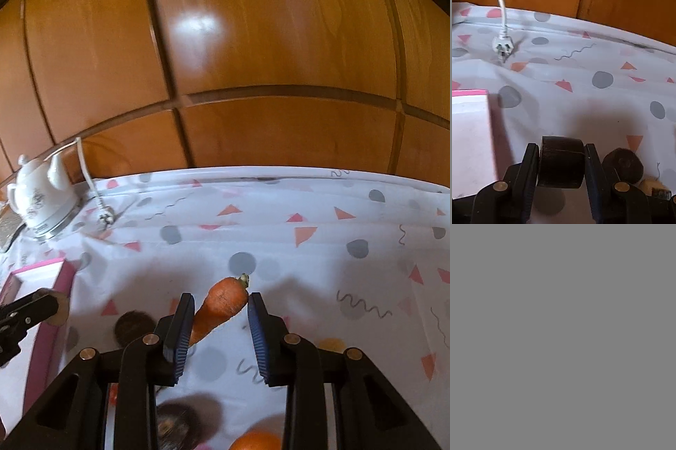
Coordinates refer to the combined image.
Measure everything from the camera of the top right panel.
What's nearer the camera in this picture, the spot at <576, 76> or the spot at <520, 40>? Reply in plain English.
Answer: The nearer to the camera, of the spot at <576, 76> and the spot at <520, 40>, is the spot at <576, 76>.
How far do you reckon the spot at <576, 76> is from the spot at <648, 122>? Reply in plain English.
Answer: The 3D distance between the spot at <576, 76> and the spot at <648, 122> comes to 124 millimeters.
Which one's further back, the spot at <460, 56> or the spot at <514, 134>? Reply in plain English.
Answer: Of the spot at <460, 56> and the spot at <514, 134>, the one with the larger depth is the spot at <460, 56>.
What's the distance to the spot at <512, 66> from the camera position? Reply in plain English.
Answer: In this image, the depth of the spot at <512, 66> is roughly 264 millimeters.
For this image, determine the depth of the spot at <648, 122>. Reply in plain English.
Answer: In this image, the depth of the spot at <648, 122> is roughly 262 millimeters.
